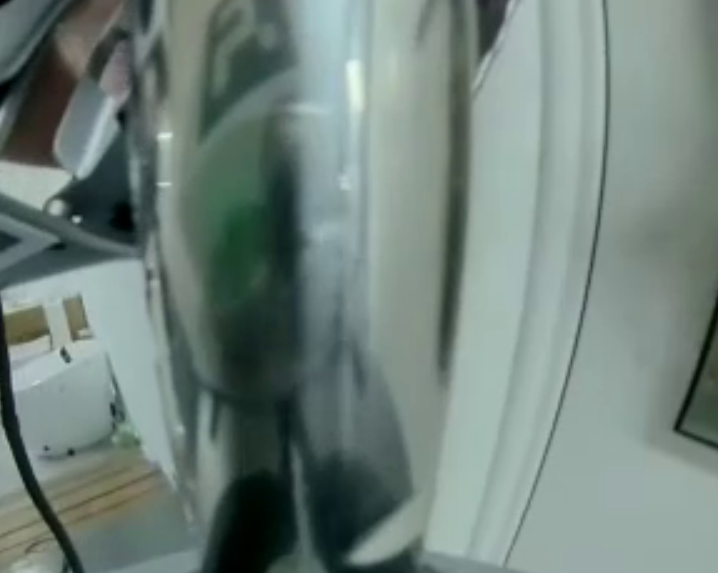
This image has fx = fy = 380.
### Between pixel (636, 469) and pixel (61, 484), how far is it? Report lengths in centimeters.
206 cm.

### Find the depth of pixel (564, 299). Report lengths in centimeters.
18 cm.

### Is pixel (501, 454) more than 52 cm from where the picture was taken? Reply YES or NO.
NO.

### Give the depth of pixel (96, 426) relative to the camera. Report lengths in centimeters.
164 cm.

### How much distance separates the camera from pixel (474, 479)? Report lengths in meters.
0.22 m.

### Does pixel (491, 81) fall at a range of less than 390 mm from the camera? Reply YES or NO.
YES.

